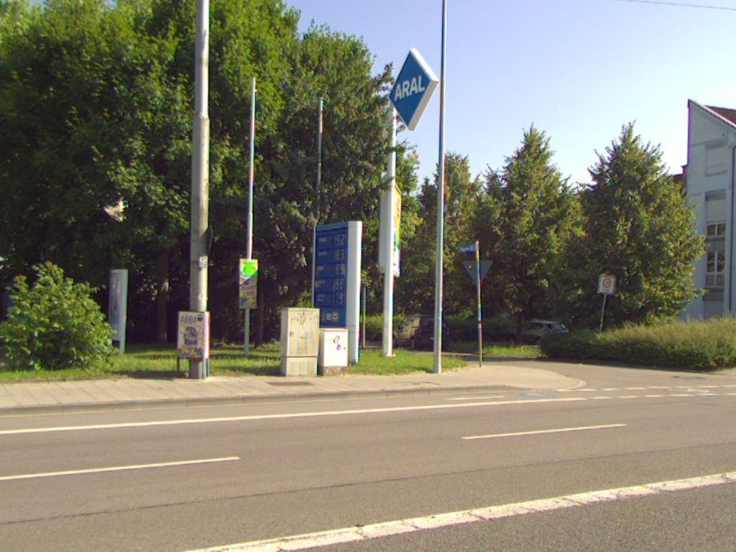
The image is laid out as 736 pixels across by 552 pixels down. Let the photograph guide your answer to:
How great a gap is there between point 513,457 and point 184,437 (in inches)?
148

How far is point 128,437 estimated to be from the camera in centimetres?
883

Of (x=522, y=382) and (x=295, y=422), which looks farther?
(x=522, y=382)

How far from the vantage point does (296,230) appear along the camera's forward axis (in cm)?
2099

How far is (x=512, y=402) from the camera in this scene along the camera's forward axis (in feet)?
42.4

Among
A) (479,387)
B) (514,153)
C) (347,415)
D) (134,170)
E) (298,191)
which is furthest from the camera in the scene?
(514,153)

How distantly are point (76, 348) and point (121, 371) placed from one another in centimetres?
134

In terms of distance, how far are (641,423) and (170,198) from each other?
13.5 metres

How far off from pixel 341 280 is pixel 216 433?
983cm

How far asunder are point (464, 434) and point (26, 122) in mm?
16452

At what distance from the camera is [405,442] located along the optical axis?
343 inches

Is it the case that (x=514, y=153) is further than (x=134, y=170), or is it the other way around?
(x=514, y=153)

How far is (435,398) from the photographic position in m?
13.3

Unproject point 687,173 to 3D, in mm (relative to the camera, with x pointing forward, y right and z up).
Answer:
(46582, 18770, 5802)

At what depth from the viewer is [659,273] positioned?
32040 mm

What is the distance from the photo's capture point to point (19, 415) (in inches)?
409

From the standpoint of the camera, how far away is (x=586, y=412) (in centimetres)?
1172

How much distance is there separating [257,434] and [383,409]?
10.4 ft

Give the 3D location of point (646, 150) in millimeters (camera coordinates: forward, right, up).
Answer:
(30769, 10827, 4692)

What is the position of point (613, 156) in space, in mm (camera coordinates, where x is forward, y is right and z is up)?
(31264, 9697, 4550)

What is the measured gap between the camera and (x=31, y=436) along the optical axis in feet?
28.9

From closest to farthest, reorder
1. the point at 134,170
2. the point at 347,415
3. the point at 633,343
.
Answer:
1. the point at 347,415
2. the point at 134,170
3. the point at 633,343

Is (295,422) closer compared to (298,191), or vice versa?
(295,422)
